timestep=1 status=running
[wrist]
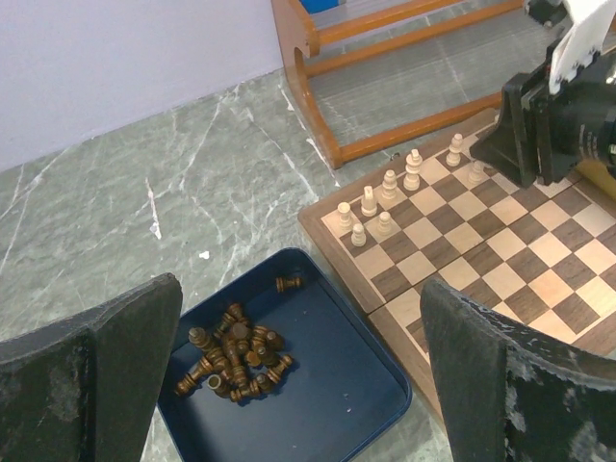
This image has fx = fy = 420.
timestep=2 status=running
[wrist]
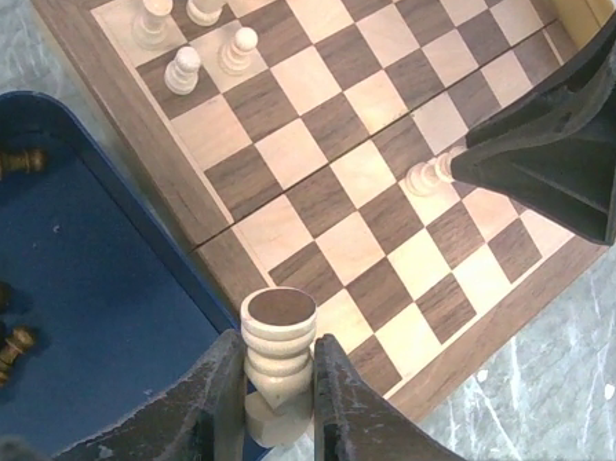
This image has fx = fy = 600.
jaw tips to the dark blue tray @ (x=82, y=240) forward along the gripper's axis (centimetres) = 11.4
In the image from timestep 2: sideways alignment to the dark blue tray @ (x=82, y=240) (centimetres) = left: 10.5
